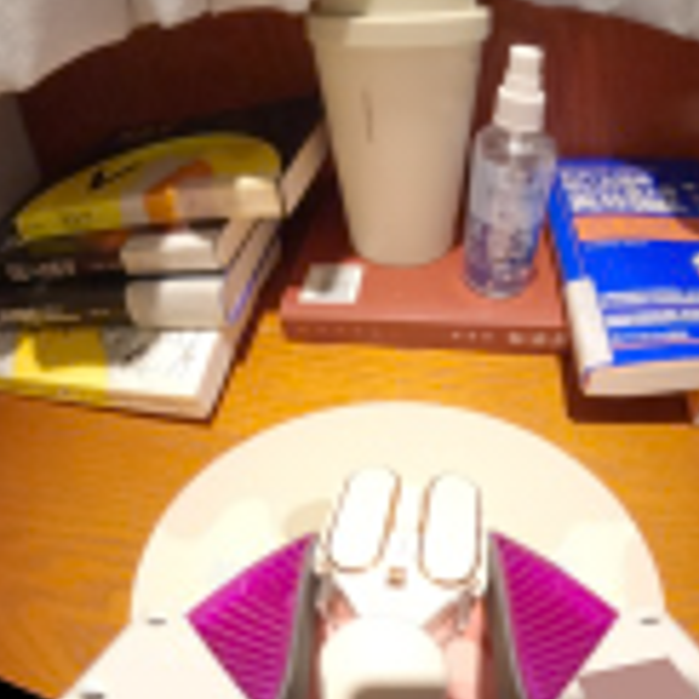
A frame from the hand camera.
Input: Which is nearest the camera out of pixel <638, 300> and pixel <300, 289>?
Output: pixel <638, 300>
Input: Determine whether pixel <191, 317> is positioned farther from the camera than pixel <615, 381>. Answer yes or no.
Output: Yes.
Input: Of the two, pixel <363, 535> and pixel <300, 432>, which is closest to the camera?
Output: pixel <363, 535>
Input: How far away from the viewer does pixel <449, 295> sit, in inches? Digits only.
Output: 10.9
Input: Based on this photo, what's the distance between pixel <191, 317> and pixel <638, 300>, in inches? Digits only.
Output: 9.3
